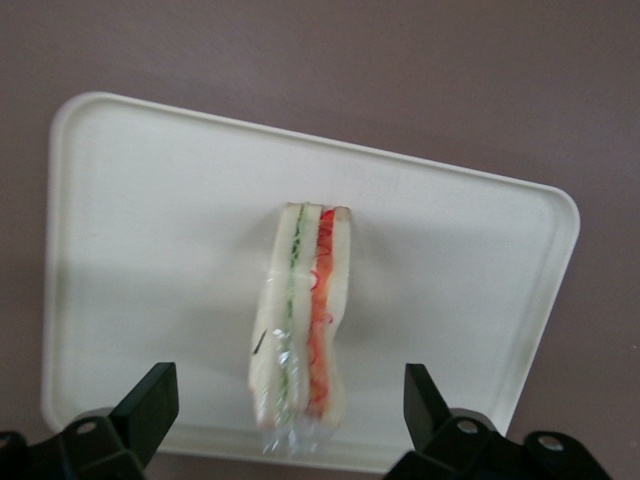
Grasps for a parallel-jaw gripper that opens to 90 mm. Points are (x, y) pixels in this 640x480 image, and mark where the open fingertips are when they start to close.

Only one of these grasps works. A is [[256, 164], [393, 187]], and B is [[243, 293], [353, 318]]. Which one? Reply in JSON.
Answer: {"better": "B", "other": "misses"}

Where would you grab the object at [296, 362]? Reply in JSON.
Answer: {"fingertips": [[238, 309], [357, 320]]}

